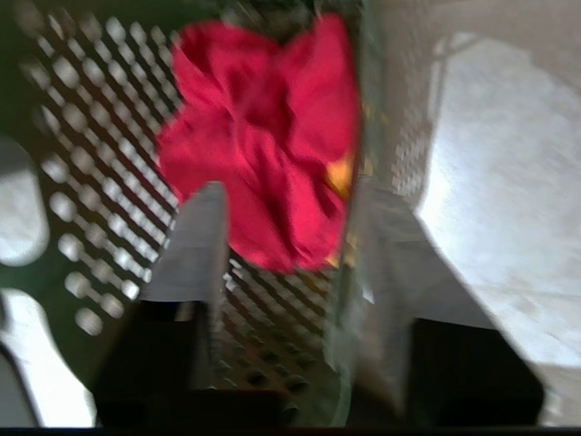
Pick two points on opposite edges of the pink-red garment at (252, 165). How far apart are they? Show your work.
True span ≈ 19.7 cm
Edges: (240, 254), (271, 40)
Span in pixels = √((271 - 240)² + (254 - 40)²) = 216 px
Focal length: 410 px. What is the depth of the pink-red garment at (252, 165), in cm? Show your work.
Distance = focal length · true span / span in pixels = 410 · 19.7 / 216 = 37.4 cm
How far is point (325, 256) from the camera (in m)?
0.39
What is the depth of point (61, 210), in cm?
37.5
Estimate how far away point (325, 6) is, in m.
0.40
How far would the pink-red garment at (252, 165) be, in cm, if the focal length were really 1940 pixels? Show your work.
Distance = focal length · true span / span in pixels = 1940 · 19.7 / 216 = 176.9 cm
